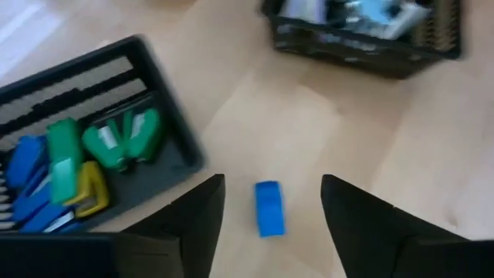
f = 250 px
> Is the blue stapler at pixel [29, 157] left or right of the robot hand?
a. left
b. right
a
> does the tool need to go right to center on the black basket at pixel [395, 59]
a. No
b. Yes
b
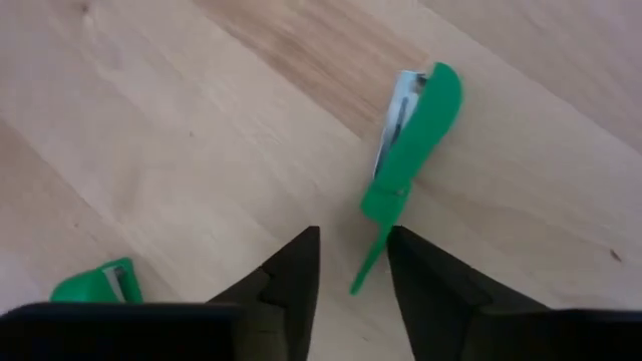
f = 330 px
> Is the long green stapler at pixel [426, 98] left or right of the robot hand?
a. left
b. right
b
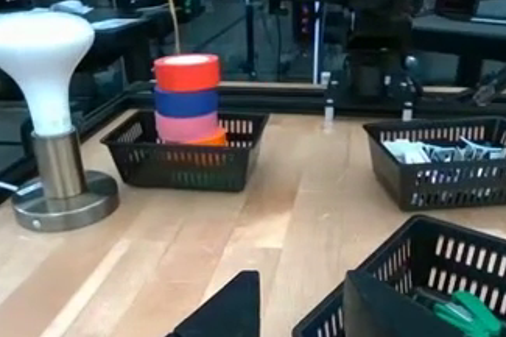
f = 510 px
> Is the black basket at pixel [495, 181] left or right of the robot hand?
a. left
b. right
b
